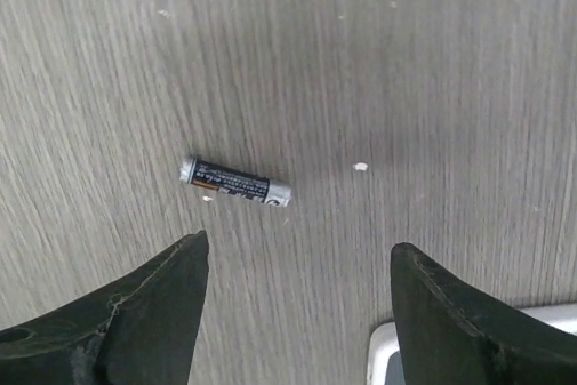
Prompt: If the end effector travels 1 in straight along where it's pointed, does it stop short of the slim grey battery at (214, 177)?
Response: Yes

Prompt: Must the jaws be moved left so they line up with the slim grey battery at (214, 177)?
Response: Yes

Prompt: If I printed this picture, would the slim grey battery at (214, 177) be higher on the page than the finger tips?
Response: Yes

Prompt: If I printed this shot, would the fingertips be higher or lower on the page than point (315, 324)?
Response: Higher

